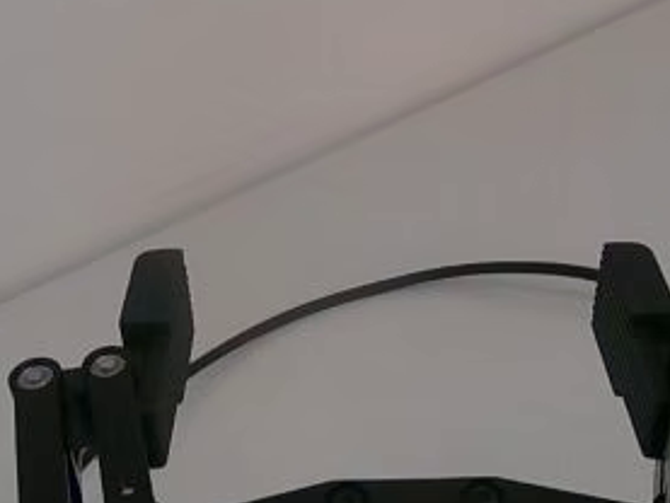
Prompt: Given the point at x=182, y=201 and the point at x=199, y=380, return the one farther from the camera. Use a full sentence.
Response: Out of the point at x=182, y=201 and the point at x=199, y=380, the one further from the camera is the point at x=182, y=201.

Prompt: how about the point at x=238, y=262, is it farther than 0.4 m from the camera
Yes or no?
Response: yes

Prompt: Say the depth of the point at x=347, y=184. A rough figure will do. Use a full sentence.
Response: The distance between the camera and the point at x=347, y=184 comes out to 0.52 m.

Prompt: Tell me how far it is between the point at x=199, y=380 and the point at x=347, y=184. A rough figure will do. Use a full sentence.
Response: Between the point at x=199, y=380 and the point at x=347, y=184, the distance is 0.15 m.

